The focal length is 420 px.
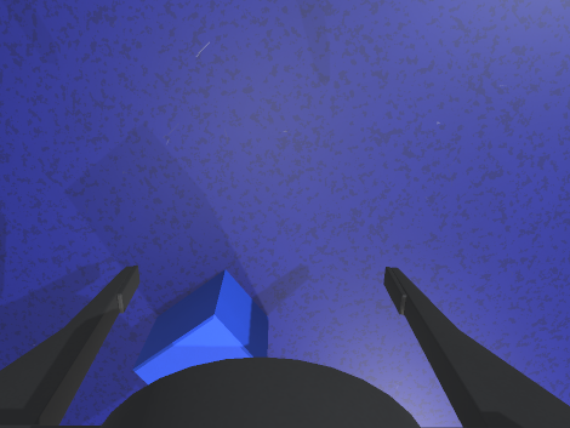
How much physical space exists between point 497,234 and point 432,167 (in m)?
0.048

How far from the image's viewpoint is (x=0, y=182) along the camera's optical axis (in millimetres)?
190

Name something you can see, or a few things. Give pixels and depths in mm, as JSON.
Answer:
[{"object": "block", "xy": [204, 330], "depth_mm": 171}]

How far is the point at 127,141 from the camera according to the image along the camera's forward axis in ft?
0.608

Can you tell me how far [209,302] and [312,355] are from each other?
7.5 centimetres

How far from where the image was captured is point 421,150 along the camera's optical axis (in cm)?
19.0

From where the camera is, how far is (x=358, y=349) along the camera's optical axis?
0.741 ft

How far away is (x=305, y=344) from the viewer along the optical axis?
0.224 meters

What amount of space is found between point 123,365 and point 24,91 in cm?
15.0

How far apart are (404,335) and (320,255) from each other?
6.5 centimetres

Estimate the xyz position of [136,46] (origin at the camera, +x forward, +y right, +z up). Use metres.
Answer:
(0.172, -0.063, 0.071)

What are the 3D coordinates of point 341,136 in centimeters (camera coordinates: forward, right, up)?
(18.7, 2.5, 3.5)

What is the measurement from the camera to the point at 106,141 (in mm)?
185

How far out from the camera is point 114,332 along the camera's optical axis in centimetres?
22.0

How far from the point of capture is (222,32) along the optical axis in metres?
0.171
